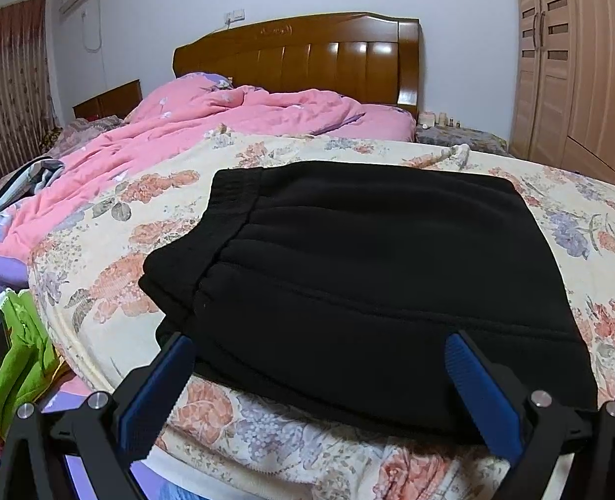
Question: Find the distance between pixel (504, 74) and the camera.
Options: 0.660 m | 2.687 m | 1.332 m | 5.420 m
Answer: 1.332 m

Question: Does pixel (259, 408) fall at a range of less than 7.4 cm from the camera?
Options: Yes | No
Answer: No

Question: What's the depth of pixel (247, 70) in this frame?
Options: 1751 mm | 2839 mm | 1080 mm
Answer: 1751 mm

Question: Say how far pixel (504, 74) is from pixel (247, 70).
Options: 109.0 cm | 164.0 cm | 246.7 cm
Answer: 164.0 cm

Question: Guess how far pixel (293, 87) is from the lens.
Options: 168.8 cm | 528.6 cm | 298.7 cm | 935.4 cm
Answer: 168.8 cm

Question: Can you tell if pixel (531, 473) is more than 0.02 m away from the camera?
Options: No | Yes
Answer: Yes

